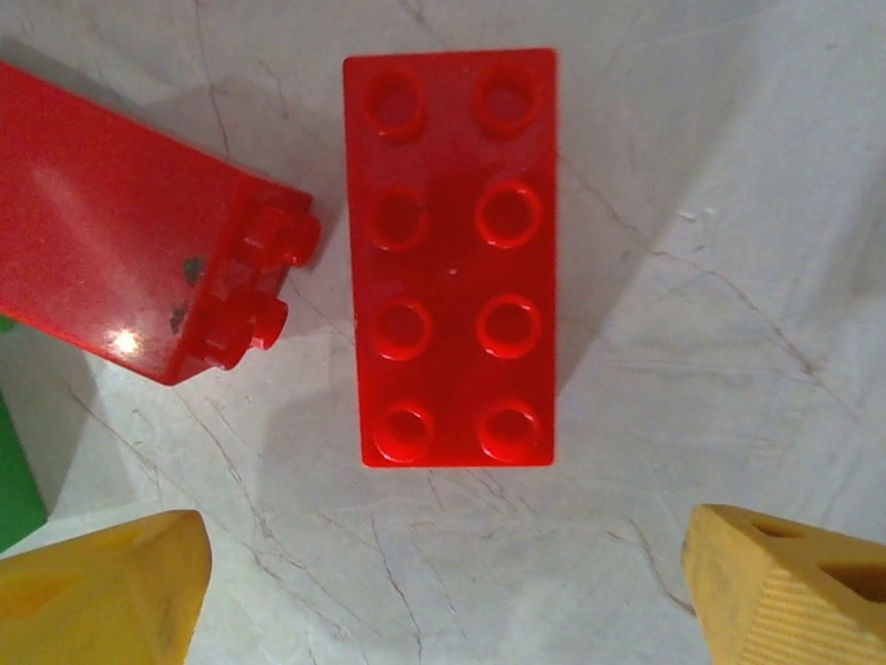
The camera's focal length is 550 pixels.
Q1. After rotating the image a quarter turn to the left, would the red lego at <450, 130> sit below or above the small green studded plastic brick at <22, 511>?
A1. above

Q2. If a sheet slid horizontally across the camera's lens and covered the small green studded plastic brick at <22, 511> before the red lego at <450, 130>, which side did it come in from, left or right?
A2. left

